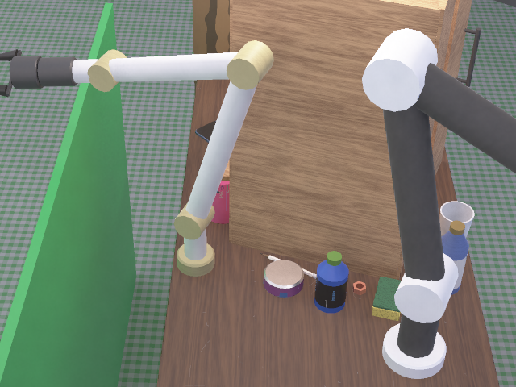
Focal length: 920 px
Does the can located at 283,278 fit in 0.67 ft of space side to side? Reply YES or NO.
YES
Any idea how wide the bottle located at 331,284 is?
0.2 ft
what is distance of the sponge located at 386,299 to the camera
6.2 ft
